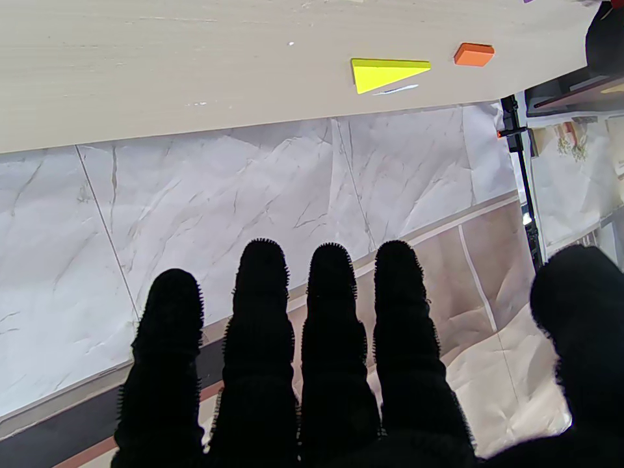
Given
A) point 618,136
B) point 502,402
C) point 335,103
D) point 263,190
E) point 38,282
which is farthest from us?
point 618,136

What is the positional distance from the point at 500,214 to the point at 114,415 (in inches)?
40.33

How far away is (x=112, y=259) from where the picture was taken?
47.3cm

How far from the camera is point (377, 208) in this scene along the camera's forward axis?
764mm

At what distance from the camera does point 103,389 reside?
1.489 ft

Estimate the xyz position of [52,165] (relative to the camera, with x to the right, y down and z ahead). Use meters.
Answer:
(-0.307, -0.082, 0.444)

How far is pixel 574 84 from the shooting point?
1528mm

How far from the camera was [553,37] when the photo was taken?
1.466 ft

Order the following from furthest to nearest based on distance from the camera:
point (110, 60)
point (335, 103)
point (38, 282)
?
point (335, 103) → point (38, 282) → point (110, 60)

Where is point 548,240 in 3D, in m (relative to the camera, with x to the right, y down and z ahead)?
(1.066, 0.028, 1.519)

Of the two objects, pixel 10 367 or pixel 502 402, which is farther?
pixel 502 402

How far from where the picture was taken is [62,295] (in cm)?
43.9

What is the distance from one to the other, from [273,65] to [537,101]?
68.24 inches

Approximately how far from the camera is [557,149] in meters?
1.704

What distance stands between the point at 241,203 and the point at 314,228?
14.2 centimetres

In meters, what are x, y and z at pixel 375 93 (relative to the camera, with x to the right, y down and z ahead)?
(0.094, -0.207, 0.520)

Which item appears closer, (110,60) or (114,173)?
(110,60)

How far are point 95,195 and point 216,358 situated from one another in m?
0.273

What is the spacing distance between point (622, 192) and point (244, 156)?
2.616 metres

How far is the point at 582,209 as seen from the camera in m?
1.734

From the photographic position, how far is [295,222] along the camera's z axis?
0.627 meters

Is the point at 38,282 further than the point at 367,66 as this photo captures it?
Yes

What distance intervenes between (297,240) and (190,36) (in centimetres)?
40.7
